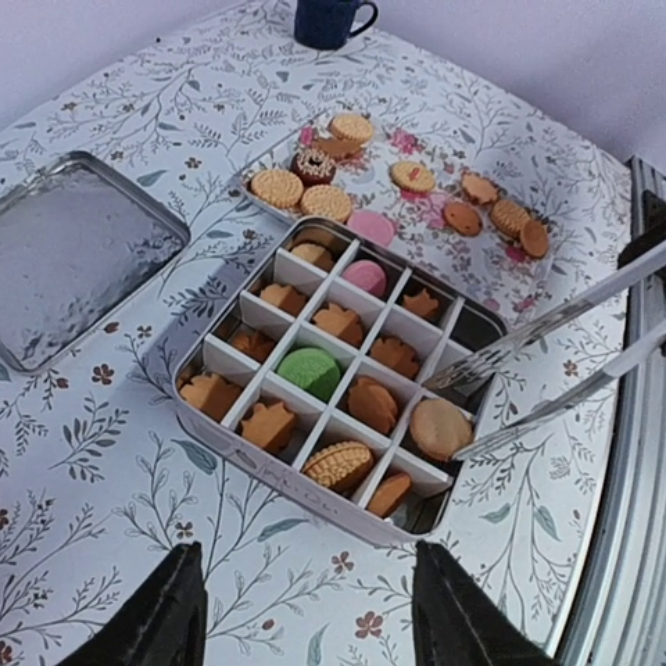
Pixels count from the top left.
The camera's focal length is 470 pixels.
Pushing it toward the image centre, which direction does the tin lid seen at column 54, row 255 go: left or right? Answer: Right
In standard image coordinates, is the x value of the tin lid greater than half the image width? Answer: No
Splitting the image down the middle and listing items per half, on which half's list, right or left, does the flowered tray seen at column 486, row 267 appear? Answer: Right
